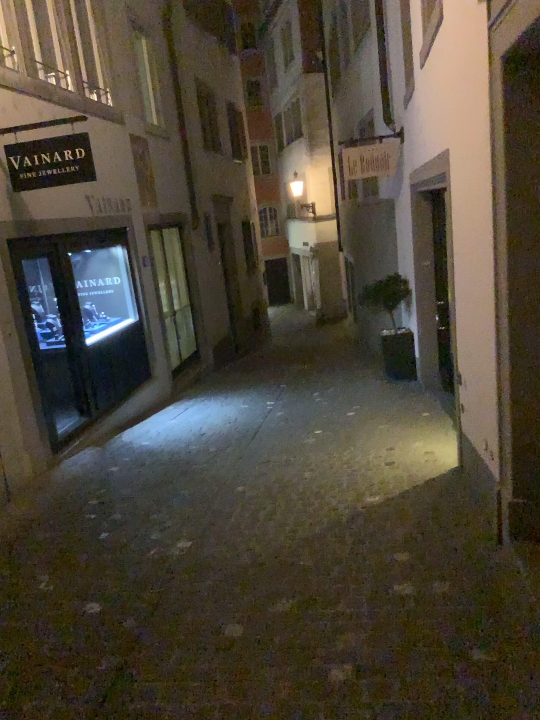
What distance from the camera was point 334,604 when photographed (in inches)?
110

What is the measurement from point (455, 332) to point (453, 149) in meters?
1.14

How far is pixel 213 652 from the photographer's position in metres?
2.54

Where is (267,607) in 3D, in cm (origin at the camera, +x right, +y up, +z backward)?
(-1, -120, -283)

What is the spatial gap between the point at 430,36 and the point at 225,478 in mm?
3623

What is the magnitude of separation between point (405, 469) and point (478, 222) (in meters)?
2.02

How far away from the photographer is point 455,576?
2.91 meters

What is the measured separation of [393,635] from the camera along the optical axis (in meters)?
2.50

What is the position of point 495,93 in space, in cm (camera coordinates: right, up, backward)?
(97, 111, -256)

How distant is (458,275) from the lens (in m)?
3.59

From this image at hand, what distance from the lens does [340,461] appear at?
473 centimetres

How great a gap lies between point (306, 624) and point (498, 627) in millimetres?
803

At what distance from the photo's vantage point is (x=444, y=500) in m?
3.77

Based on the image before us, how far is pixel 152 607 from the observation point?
9.66ft

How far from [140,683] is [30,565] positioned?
1.37 meters

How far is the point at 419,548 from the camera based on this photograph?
322 cm

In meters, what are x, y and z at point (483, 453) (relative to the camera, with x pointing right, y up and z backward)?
(1.20, -0.56, -3.34)

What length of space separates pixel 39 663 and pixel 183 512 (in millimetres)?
1688
